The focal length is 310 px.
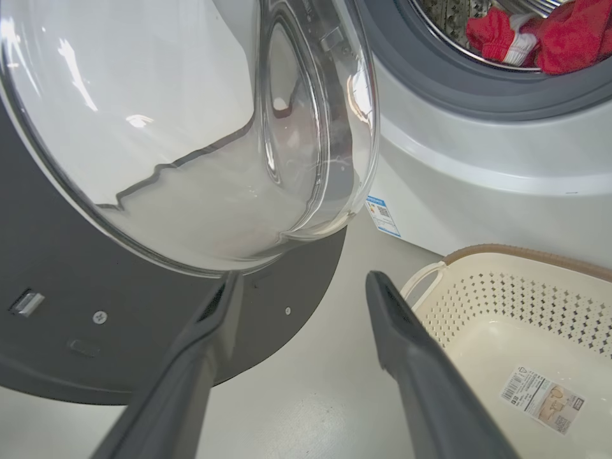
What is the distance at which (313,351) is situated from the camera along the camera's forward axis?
1.903 feet

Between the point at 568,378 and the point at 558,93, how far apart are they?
34.1cm

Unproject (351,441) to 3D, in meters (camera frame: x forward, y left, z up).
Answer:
(0.448, -0.064, -0.304)

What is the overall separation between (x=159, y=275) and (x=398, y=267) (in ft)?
1.701

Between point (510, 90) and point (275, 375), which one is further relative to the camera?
point (275, 375)

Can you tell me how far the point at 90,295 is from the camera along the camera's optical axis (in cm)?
17.1

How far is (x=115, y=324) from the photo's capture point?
0.597 ft

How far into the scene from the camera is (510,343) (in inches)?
17.61

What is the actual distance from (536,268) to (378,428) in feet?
0.989

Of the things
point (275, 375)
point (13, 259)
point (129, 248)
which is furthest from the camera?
point (275, 375)

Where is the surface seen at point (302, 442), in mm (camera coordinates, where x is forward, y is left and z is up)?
(467, 6, -321)

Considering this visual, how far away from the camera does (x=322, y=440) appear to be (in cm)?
46.2

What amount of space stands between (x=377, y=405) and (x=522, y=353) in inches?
8.42

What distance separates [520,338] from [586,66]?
34.5cm

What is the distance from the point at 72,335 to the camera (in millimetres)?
165

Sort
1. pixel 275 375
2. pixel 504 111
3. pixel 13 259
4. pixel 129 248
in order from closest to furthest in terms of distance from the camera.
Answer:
pixel 13 259 < pixel 129 248 < pixel 504 111 < pixel 275 375

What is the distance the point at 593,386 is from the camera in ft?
1.218

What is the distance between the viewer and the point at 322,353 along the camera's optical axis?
57.0 cm

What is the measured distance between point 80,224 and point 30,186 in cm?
2.9

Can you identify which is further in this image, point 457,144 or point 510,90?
point 457,144

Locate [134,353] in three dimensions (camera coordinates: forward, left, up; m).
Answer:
(0.190, 0.108, -0.078)

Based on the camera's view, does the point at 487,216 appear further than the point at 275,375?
No

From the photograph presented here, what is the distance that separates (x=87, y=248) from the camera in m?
0.167
